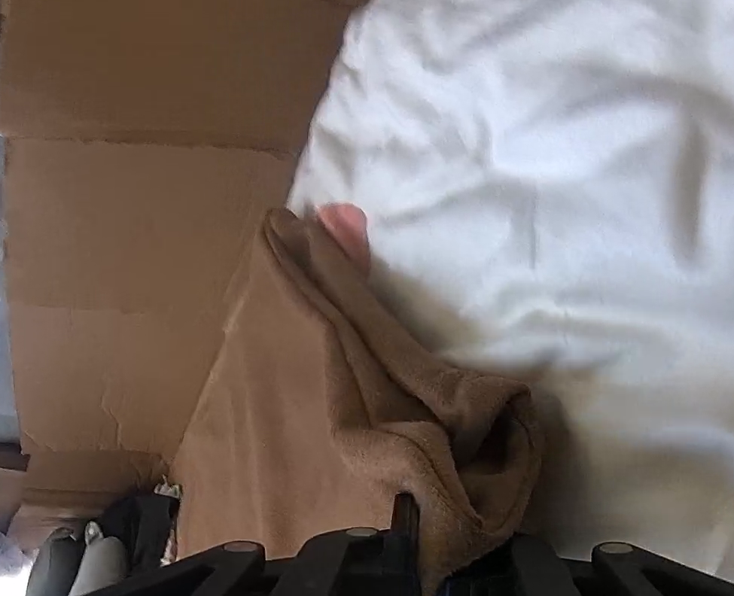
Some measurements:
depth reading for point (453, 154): 7.7 in
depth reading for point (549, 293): 5.9 in
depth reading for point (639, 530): 4.5 in
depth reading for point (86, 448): 26.0 in
